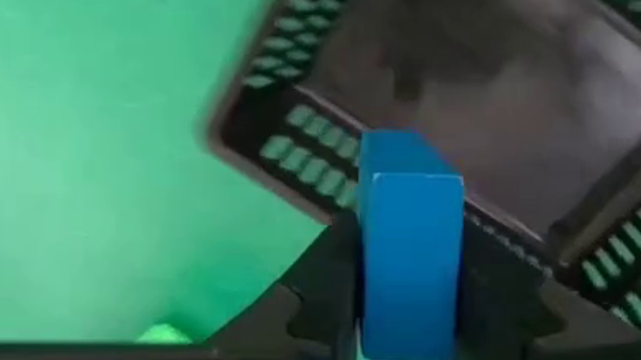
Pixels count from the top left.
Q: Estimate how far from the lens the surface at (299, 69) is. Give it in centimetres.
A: 18.0 centimetres
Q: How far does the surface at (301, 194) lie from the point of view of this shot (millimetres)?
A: 156 millimetres
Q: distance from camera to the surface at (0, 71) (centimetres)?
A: 21.5 centimetres
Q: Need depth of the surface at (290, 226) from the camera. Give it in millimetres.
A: 220 millimetres
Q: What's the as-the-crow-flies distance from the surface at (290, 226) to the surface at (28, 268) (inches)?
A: 5.2 inches
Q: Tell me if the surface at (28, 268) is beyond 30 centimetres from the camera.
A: nope
